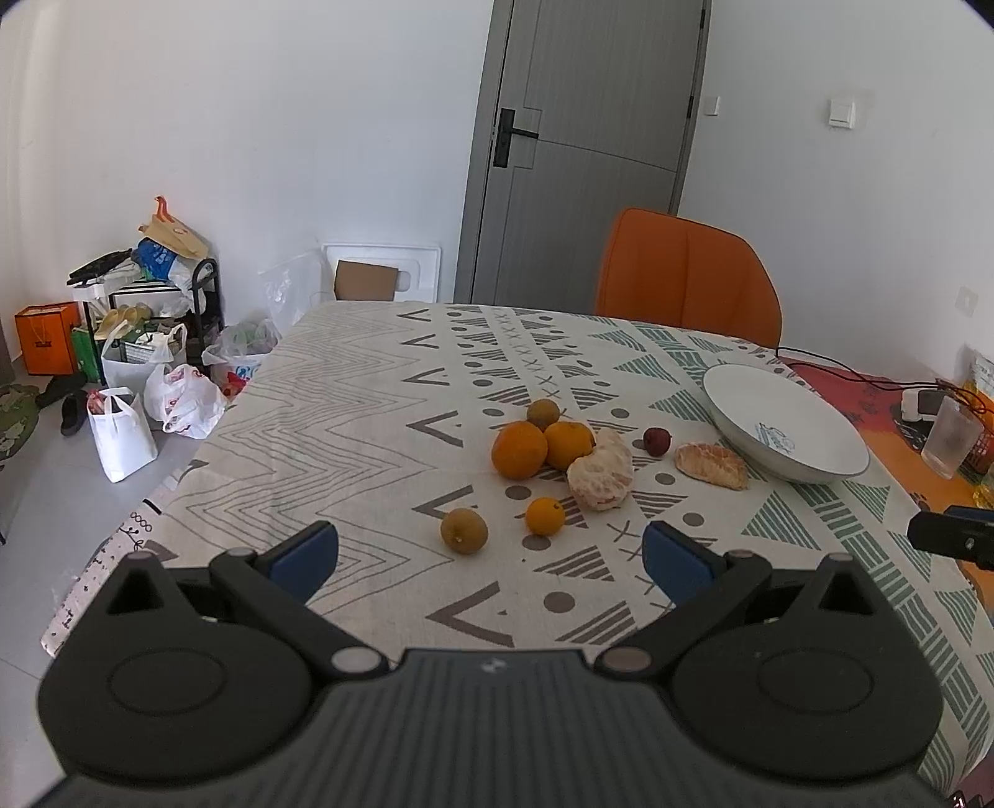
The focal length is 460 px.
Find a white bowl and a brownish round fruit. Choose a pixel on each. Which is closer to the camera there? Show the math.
White bowl: pixel (775, 419), depth ≈ 45.8 cm
Brownish round fruit: pixel (464, 528), depth ≈ 25.9 cm
Compare the depths: 25.9 < 45.8
Closer: brownish round fruit
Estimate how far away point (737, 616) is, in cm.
7.2
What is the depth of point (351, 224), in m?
1.60
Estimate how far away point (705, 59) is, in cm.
134.5
